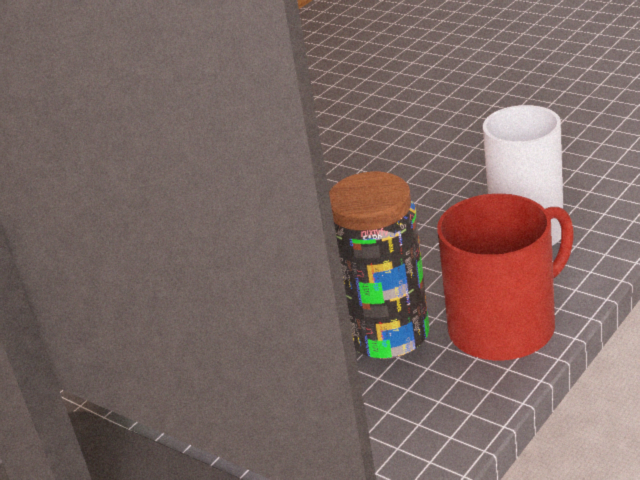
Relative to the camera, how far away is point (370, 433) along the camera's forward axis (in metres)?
0.862

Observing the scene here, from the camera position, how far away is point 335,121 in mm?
1271

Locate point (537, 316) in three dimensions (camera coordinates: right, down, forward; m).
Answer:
(0.169, 0.059, 0.893)

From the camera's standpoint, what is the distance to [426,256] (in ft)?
3.403

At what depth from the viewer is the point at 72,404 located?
939 millimetres

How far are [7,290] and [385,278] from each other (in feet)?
1.031

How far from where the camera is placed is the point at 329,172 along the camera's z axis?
3.881 feet

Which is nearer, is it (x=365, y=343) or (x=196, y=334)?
(x=196, y=334)

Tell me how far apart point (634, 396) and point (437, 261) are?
4.038ft

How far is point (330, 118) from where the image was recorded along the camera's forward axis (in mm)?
1279

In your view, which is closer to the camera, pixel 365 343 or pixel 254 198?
pixel 254 198

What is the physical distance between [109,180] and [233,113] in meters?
0.107

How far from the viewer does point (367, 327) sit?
0.907 m

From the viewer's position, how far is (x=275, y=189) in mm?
493

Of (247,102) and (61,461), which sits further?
(61,461)

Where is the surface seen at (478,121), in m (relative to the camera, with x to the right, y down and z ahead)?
(0.169, -0.126, 1.225)

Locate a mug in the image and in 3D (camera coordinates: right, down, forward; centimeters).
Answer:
(525,159), at (17.2, -6.8, 96.7)

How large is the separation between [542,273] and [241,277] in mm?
393
